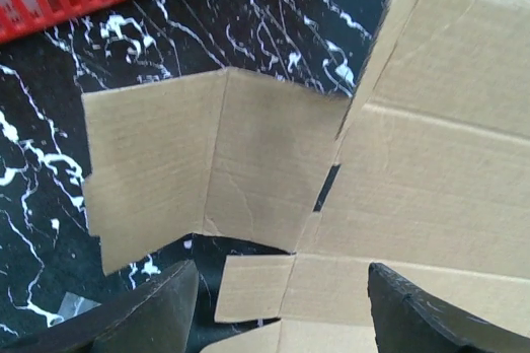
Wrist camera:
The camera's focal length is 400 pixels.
is the basket at x=3, y=6 too far away for the fingertips if they can only reach 5 inches? yep
Given that the cardboard at x=464, y=155 won't move, must the basket at x=3, y=6 go left or right to reach it? right
The cardboard at x=464, y=155 is the goal: which vertical direction on screen gets the basket at x=3, y=6 there? down
With the camera as the reference point, is the basket at x=3, y=6 closer or farther than the cardboard at x=464, y=155? farther
